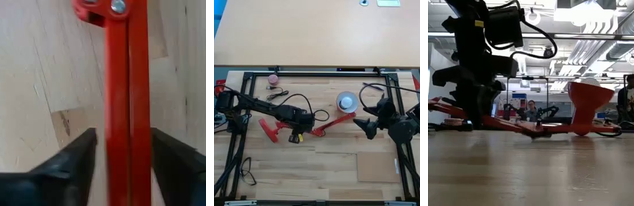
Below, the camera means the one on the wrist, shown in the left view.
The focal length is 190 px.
Operator: Up or down relative to the camera picture to get the arm pointing at the red bar at (127,103)?
Robot: up
